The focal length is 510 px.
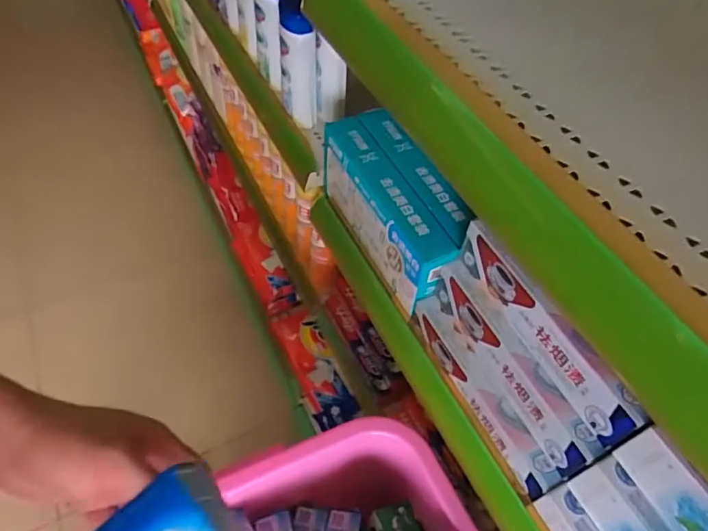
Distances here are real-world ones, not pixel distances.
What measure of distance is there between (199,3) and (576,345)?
2.910ft

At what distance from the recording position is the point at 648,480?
1.158ft

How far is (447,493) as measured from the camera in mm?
518

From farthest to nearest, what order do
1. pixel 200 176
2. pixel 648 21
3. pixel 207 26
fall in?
1. pixel 200 176
2. pixel 207 26
3. pixel 648 21

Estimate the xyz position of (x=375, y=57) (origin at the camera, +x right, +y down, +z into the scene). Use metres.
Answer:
(0.016, -0.150, 0.367)

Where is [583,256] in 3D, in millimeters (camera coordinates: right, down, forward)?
(121, -5, 270)

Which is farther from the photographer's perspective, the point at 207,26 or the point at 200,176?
the point at 200,176

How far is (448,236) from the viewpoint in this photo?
0.490m

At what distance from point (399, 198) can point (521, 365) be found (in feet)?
0.650

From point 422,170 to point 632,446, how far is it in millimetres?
313

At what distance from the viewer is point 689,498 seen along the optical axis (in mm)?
325

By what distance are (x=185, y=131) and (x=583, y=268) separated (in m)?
1.640

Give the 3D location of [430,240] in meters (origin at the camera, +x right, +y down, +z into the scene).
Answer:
(0.073, -0.024, 0.488)

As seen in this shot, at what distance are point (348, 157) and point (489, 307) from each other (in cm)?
22.3

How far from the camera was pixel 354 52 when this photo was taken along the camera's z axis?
0.389 metres

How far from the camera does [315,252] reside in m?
0.806

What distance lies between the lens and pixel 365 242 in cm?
58.8

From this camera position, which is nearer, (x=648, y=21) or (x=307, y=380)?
(x=648, y=21)

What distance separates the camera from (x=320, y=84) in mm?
651

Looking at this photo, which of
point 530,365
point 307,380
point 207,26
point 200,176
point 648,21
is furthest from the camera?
point 200,176

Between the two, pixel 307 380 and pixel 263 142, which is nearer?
pixel 263 142

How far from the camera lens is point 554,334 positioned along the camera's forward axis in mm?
391
